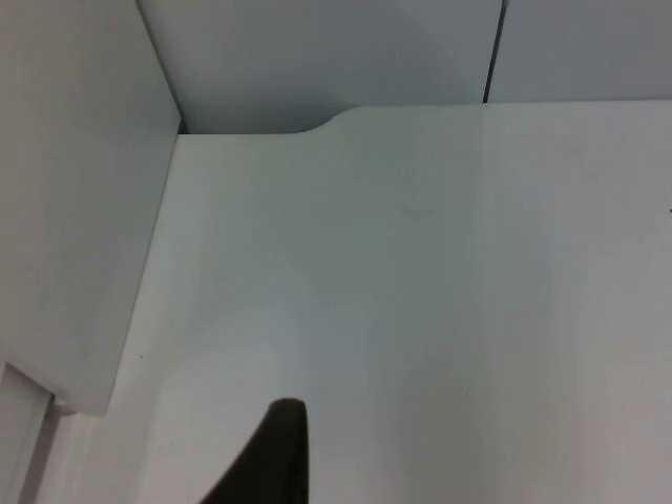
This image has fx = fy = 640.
Question: what depth is point <41, 361> at
Answer: 350 mm

Question: Next, the distance between point <552, 112> and point <182, 366>.
Answer: 357 mm

Question: Judging from the image, how far is point <41, 361> from point <414, 109>?
Answer: 351 mm

Question: Is point <414, 109> farther from the camera than point <182, 366>, or is it the other way around?
Answer: point <414, 109>

Question: Tell me the distance from the camera to point <323, 32>.
Answer: 478 mm

Question: Is point <450, 24> out past 940 mm from the camera? Write 1 for yes and 0 for no.
Answer: 0

Question: How much distance separates the camera from point <552, 112>?
Answer: 532 mm

Question: Let me know the depth of point <285, 137>.
Answer: 538 mm

